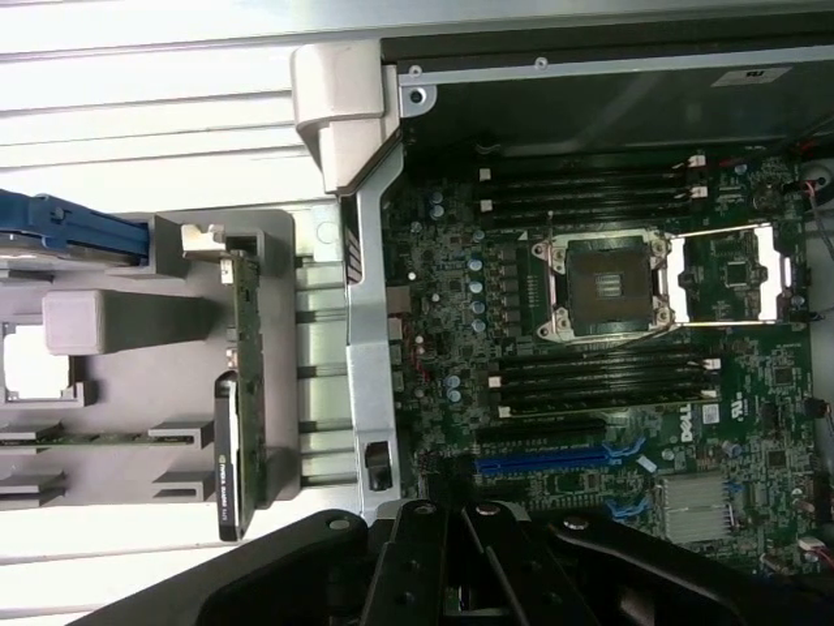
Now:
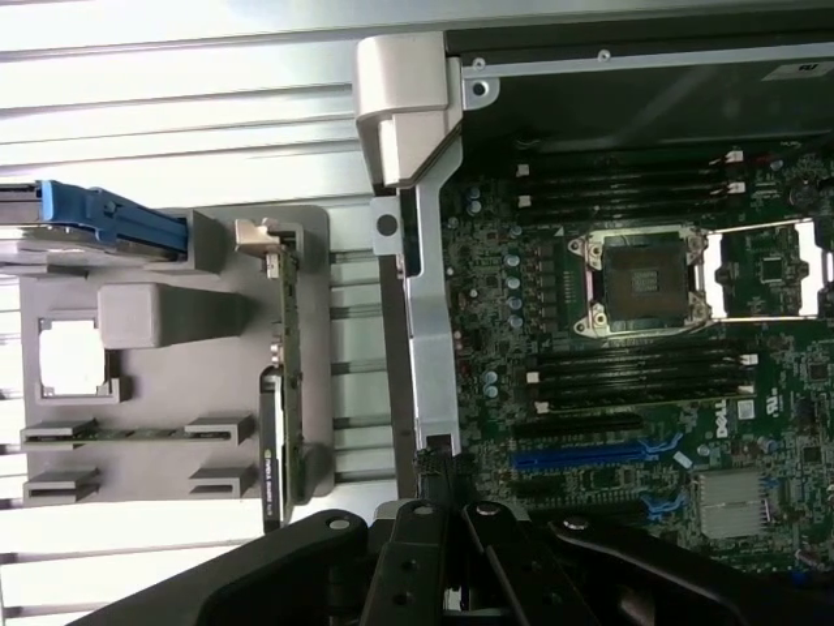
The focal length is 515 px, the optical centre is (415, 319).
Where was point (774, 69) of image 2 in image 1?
[722, 76]
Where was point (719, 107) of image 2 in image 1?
[675, 112]
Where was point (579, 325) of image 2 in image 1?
[542, 329]
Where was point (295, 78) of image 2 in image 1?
[260, 83]
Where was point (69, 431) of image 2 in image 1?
[33, 435]
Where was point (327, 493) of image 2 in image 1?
[293, 497]
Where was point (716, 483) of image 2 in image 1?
[679, 487]
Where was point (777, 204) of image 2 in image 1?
[741, 208]
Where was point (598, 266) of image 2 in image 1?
[562, 270]
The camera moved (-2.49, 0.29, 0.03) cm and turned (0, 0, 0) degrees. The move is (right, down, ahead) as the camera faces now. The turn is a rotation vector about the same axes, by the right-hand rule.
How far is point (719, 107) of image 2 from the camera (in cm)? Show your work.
In image 1: (675, 112)
Lens distortion: small
With the camera's turn undone = (675, 112) rotated by (0, 0, 0) degrees = (675, 112)
Shift in x = 675 - 719 = -44 px
Pixels from centre = 675 - 415 = 260 px
Depth = (focal length * move right - pixels from centre * move ahead) / shift = (515 * (-2.49) - 260 * 0.03) / (-44) = (-1282.35 - 7.8) / (-44) = -1290.15 / (-44) = 29.3 cm
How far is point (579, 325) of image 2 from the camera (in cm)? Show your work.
In image 1: (542, 329)
Lens distortion: small
With the camera's turn undone = (542, 329) rotated by (0, 0, 0) degrees = (542, 329)
Shift in x = 542 - 579 = -37 px
Pixels from centre = 542 - 415 = 127 px
Depth = (focal length * move right - pixels from centre * move ahead) / shift = (515 * (-2.49) - 127 * 0.03) / (-37) = (-1282.35 - 3.81) / (-37) = -1286.16 / (-37) = 34.8 cm
